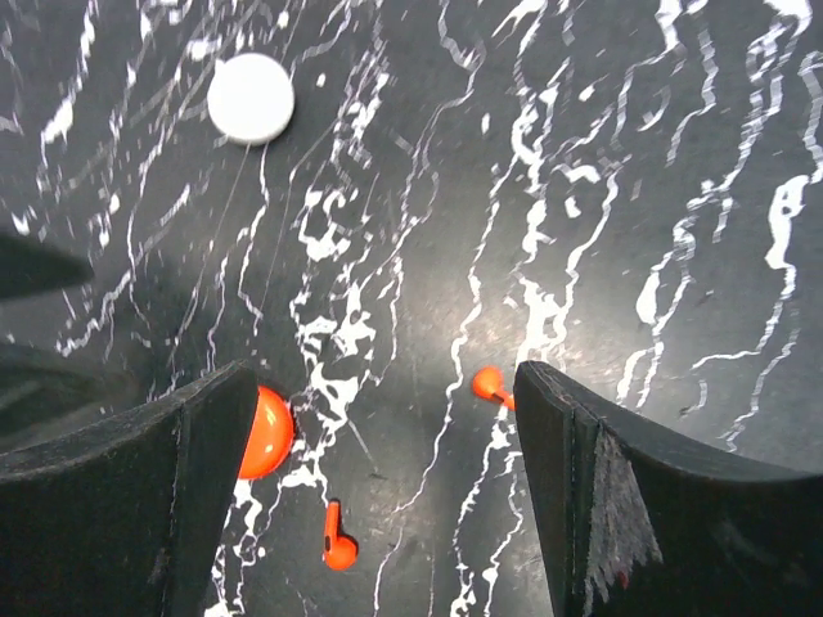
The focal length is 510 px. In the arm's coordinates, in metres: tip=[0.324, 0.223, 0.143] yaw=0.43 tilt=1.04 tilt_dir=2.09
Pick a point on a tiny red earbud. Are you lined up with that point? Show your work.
Tiny red earbud: pixel (341, 549)
Where the gripper would land if lowered vertically: (425, 379)
Offset right in the picture ≈ -0.043 m
Offset up in the picture ≈ -0.087 m
Picture right, in the arm's axes = (cos(yaw), sin(yaw)) = (cos(0.43), sin(0.43)) = (0.909, 0.417)
Picture up, in the arm's axes = (-sin(yaw), cos(yaw)) = (-0.417, 0.909)
Move = offset right × picture right + offset up × picture up = -0.043 × (0.909, 0.417) + (-0.087) × (-0.417, 0.909) = (-0.003, -0.097) m
Target = tip + move = (0.324, 0.223) + (-0.003, -0.097) = (0.321, 0.126) m
Distance to move = √((-0.003)² + (-0.097)²) = 0.097 m
Lined up (within 0.02 m)? 0.097 ≥ 0.02, so no
